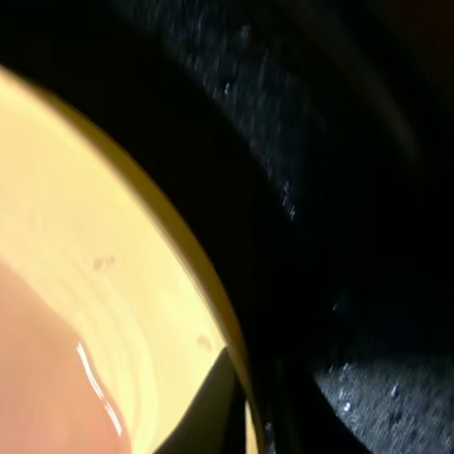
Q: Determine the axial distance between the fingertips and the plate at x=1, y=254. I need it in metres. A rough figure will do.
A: 0.02
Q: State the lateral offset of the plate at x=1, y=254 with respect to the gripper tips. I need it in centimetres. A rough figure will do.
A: left by 6
